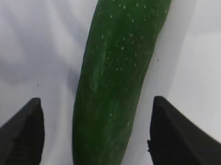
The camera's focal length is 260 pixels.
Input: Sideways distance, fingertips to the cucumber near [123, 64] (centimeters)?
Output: right: 1.9
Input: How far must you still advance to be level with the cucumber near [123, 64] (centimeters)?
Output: 4.9
